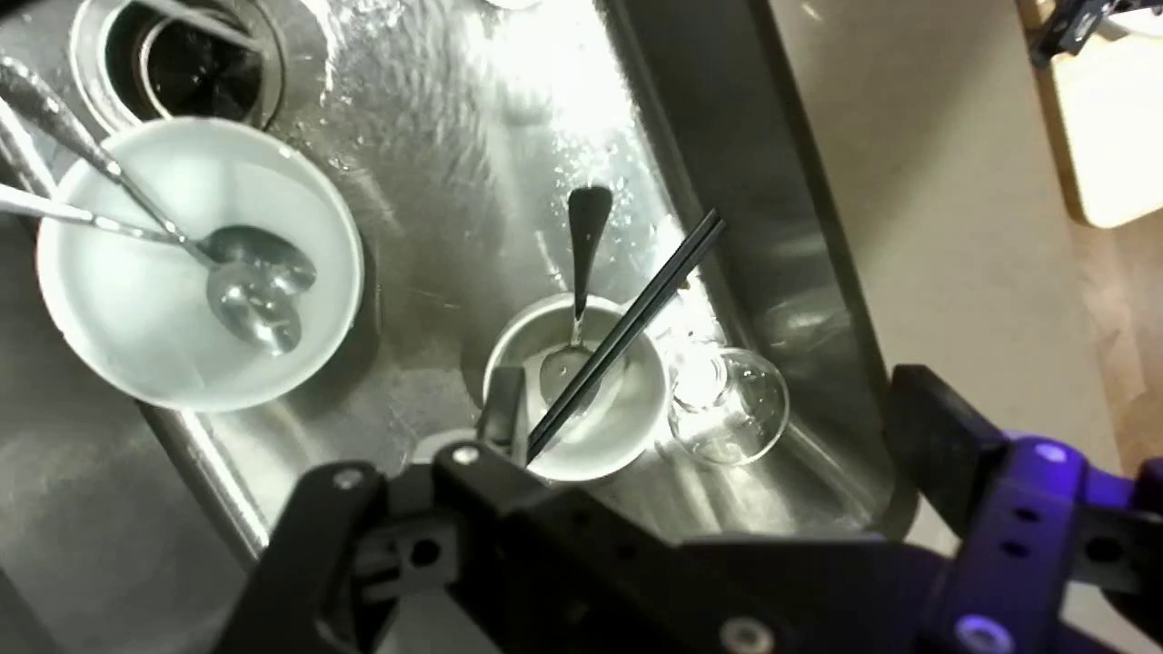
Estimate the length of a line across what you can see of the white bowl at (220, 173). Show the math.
Physical size ≈ 16.5 cm
Edges: (111, 384), (295, 150)
Apparent size = √((295 − 111)² + (384 − 150)²) = 298 px
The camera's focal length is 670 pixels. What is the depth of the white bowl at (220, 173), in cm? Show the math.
Distance = focal length × physical size ÷ apparent size = 670 × 16.5 ÷ 298 = 37.1 cm
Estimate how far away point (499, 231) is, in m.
0.448
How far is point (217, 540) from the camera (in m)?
0.443
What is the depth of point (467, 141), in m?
0.434
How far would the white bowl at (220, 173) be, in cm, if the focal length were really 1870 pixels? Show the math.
Distance = focal length × physical size ÷ apparent size = 1870 × 16.5 ÷ 298 = 103.5 cm
